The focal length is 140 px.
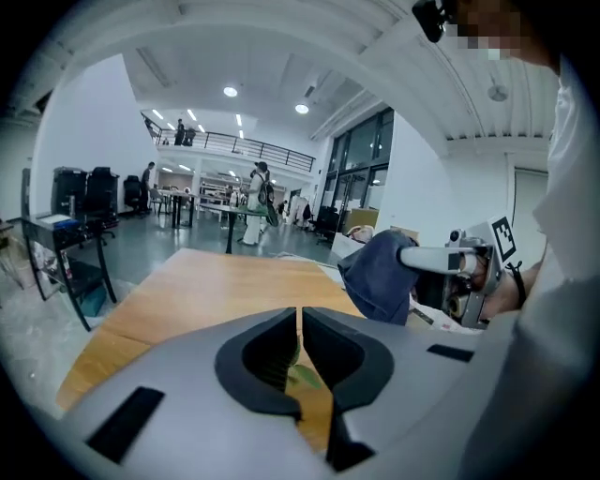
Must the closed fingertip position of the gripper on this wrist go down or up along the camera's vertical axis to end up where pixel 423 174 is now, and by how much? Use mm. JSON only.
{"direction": "up", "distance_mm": 1301}

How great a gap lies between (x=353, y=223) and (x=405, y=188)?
1.586 meters

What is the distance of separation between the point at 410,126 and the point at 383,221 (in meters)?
2.336

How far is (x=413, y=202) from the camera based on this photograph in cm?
224.7

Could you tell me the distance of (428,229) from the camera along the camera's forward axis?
1.966 m

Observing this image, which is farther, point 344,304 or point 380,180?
point 380,180

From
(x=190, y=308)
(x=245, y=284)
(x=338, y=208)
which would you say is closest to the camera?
(x=190, y=308)

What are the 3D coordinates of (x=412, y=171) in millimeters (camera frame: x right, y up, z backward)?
(2266, 1408, -2263)

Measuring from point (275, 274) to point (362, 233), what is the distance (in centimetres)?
295.7

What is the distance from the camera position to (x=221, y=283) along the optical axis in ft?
2.068

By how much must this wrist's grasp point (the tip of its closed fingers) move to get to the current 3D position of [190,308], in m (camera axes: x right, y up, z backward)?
(-0.415, -0.202, -0.311)

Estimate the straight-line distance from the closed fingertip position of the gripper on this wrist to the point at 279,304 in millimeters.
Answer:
547

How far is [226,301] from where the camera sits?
525 mm

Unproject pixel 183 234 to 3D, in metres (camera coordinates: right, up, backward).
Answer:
(-2.377, 0.114, -2.410)

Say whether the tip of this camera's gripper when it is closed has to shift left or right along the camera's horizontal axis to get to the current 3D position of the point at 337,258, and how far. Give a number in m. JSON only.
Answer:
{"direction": "right", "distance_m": 0.872}

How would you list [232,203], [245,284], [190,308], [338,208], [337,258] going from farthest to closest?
[338,208] → [337,258] → [232,203] → [245,284] → [190,308]

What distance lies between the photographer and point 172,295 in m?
0.442

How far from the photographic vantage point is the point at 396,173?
2.614m

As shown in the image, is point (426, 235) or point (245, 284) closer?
point (245, 284)

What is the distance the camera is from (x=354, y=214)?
3.653 metres

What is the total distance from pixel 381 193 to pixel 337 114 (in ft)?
12.264

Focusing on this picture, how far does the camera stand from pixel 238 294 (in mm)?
588

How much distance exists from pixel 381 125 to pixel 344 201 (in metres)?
2.839

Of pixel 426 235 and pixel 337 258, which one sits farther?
pixel 337 258

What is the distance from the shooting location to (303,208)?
594.3cm

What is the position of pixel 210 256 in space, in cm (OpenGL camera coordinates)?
(-60.9, -10.9, -86.8)

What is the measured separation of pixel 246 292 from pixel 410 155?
12.059 feet
